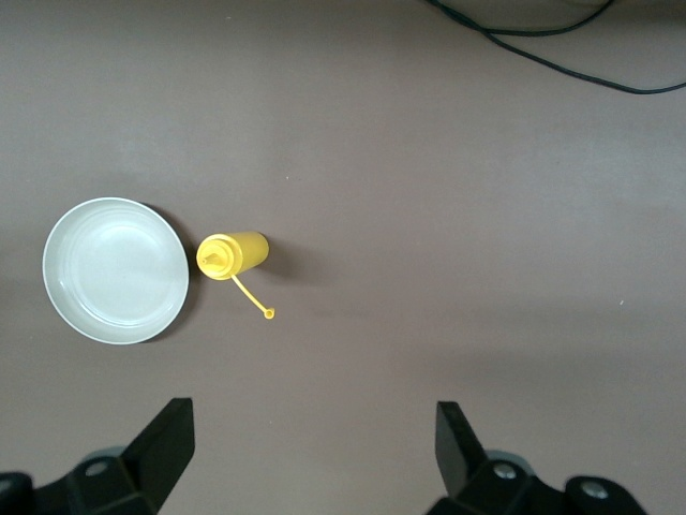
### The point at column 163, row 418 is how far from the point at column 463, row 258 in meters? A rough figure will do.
roughly 0.48 m

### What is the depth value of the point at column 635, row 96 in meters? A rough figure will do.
roughly 0.52 m

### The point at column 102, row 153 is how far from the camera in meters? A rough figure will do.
roughly 0.56 m

